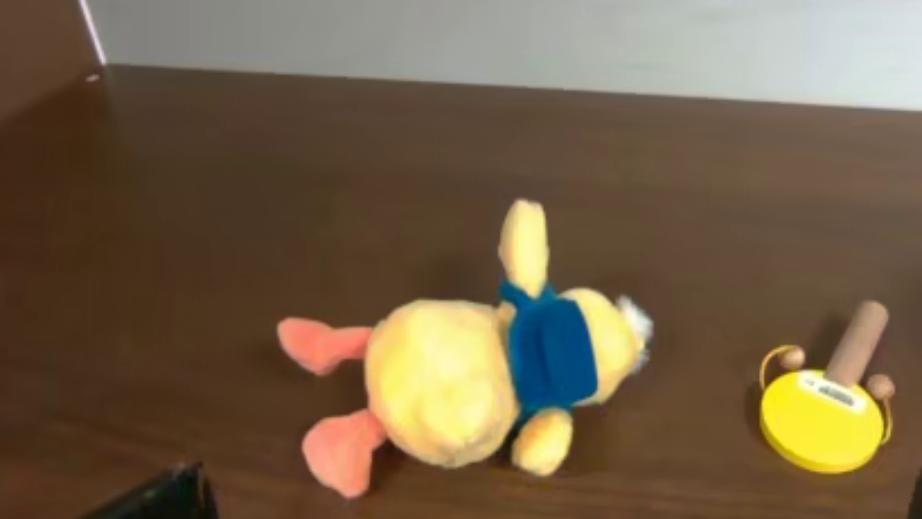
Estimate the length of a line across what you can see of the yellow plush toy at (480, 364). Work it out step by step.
Real span: about 14.0 cm
Edges: (305, 455), (608, 299)
Span in pixels = sqrt((608 - 305)^2 + (455 - 299)^2) = 341 px
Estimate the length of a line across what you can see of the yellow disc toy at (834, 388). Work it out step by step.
Real span: about 5.9 cm
Edges: (765, 388), (891, 388)
Span in pixels = 891 - 765 = 126 px
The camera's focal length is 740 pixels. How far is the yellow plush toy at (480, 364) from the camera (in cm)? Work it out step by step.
Distance from the camera = focal length * real span / span in pixels = 740 * 14.0 / 341 = 30.4 cm
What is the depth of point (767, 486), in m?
0.294
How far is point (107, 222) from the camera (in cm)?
46.3
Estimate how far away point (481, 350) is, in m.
0.285
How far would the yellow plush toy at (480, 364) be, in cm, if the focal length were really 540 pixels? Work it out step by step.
Distance from the camera = focal length * real span / span in pixels = 540 * 14.0 / 341 = 22.2 cm
